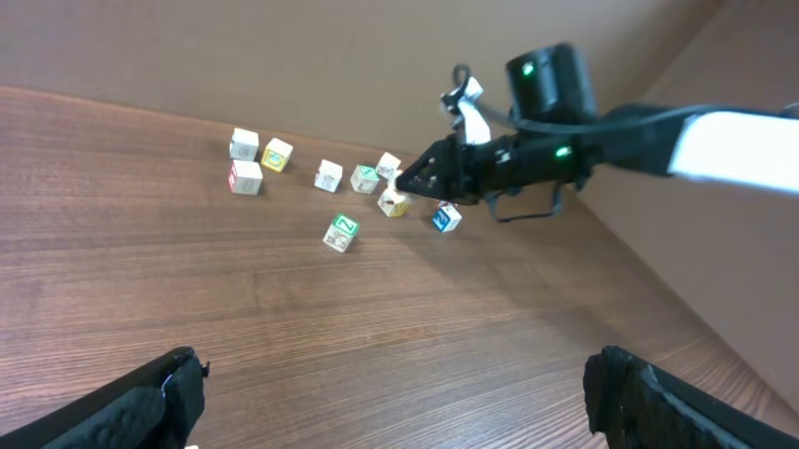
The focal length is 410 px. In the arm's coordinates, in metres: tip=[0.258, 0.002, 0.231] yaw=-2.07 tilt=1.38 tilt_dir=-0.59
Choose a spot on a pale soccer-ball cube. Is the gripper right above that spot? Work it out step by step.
Pale soccer-ball cube: pixel (342, 231)
Going straight down, the gripper lands: below the image
Error right in the image ≈ 0.033 m
Error up in the image ≈ 0.322 m
Image right, in the arm's axes = (cos(yaw), sin(yaw)) = (cos(-2.07), sin(-2.07)) = (-0.479, -0.878)
Image up, in the arm's axes = (-sin(yaw), cos(yaw)) = (0.878, -0.479)
Move = error right · image right + error up · image up = 0.033 · (-0.479, -0.878) + 0.322 · (0.878, -0.479) = (0.267, -0.183) m
New position = tip + move = (0.258, 0.002) + (0.267, -0.183) = (0.525, -0.181) m
Distance to move = √(0.267² + (-0.183)²) = 0.324 m
Lined up (within 0.02 m)? 0.324 ≥ 0.02, so no
